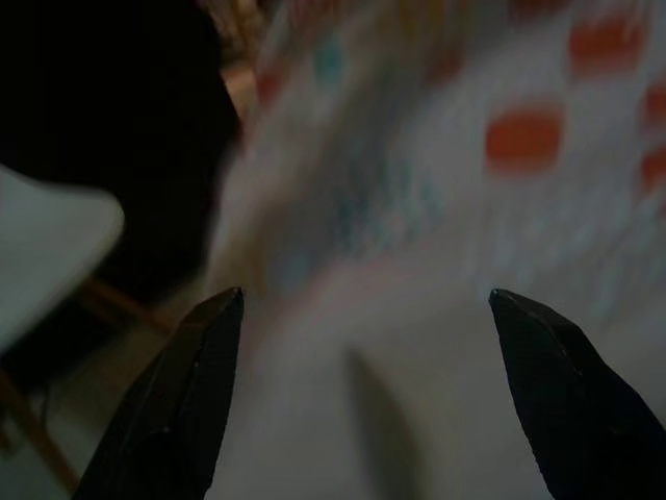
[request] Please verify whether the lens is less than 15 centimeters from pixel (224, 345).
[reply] yep
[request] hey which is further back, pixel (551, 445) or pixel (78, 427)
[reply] pixel (78, 427)
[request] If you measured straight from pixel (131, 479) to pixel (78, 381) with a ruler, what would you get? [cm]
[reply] 96.0
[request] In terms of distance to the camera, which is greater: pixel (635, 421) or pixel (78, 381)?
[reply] pixel (78, 381)
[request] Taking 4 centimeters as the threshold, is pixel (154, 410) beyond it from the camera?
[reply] yep
